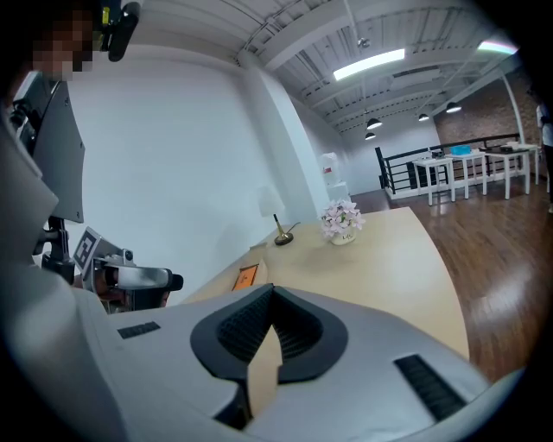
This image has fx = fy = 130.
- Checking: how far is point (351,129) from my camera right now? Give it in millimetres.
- 4053 millimetres.
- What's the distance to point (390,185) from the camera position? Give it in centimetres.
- 266.4 centimetres.
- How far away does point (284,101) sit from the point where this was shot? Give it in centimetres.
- 124.3 centimetres.
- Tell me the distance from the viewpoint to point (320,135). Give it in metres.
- 3.038 metres.
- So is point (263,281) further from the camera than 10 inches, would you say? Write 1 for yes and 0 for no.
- 1
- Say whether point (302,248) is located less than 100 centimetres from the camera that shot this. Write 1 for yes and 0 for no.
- 1
